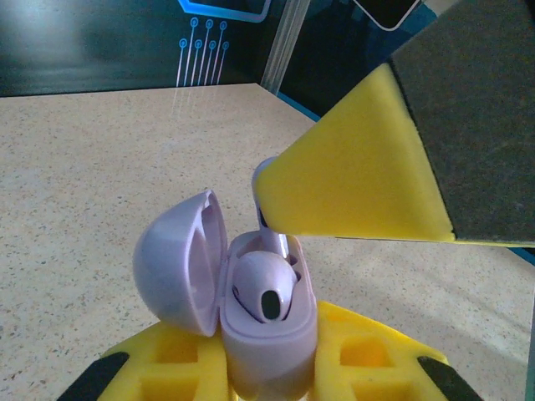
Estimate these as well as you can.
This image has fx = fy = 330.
- estimated width of the earbud located at (264, 279): 1.2 cm
